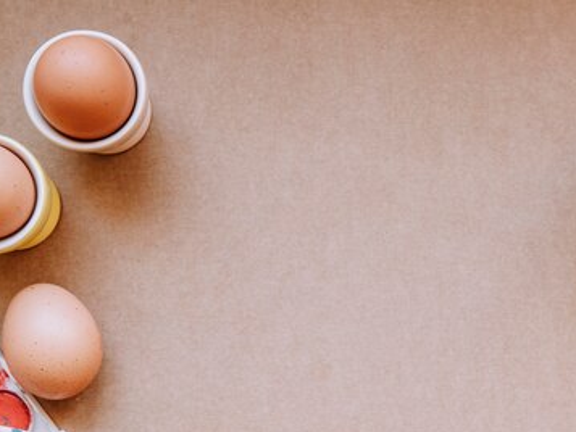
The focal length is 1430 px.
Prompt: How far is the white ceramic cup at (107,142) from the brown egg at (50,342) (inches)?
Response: Roughly 3.7 inches

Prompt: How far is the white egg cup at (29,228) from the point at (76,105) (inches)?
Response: Roughly 2.4 inches

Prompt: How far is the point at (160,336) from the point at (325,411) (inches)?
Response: Roughly 3.4 inches

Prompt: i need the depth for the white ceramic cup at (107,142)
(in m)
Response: Roughly 0.654 metres

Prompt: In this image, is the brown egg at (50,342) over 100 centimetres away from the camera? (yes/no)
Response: No

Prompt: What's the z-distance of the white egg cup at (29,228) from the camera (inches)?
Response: Roughly 25.7 inches

